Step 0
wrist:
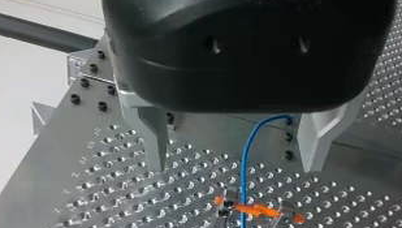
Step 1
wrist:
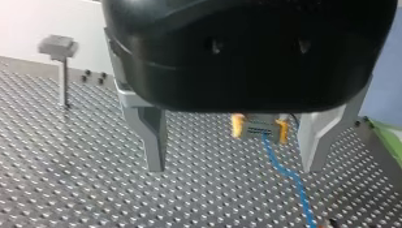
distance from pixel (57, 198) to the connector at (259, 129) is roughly 0.24 metres
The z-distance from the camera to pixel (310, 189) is 0.55 metres.
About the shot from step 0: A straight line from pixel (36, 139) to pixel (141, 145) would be 0.10 metres long.
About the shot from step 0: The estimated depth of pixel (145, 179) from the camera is 0.37 metres.
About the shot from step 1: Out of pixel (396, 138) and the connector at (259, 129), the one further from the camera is pixel (396, 138).
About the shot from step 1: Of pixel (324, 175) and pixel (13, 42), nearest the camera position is pixel (324, 175).
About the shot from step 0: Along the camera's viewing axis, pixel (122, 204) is 0.34 metres out.
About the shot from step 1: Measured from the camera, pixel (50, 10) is 1.10 metres away.
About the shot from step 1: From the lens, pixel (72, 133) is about 0.57 metres away.
